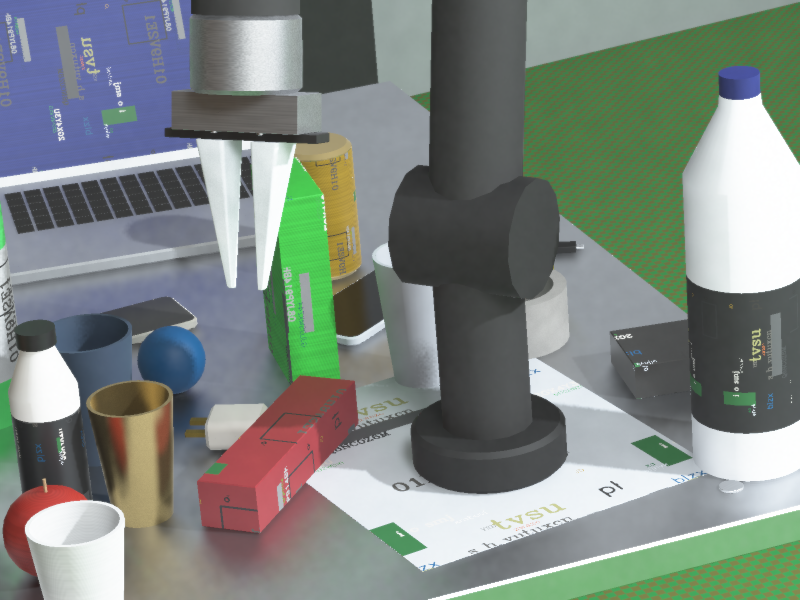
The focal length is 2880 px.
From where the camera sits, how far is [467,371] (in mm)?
2178

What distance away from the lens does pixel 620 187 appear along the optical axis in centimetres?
476.8

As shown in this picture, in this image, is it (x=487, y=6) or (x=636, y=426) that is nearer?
(x=487, y=6)

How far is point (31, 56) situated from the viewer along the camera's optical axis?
2875 millimetres

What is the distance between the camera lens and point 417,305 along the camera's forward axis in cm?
234.0

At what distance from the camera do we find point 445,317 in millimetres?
2171

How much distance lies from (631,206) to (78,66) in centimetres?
193.6

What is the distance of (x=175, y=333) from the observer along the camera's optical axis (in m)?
2.38

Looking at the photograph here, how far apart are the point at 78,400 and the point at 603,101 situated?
10.154 ft

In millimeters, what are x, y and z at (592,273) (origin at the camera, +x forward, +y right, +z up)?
(2574, 172, 24)

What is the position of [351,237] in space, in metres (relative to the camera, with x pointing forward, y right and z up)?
(2.597, -0.044, 0.056)

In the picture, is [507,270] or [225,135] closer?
[225,135]

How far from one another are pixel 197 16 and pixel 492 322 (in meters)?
0.43

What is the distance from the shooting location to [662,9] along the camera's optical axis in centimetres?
546.7

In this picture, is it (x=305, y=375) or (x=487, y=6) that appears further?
(x=305, y=375)

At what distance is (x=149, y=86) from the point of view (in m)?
2.89

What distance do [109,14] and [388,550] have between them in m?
0.95
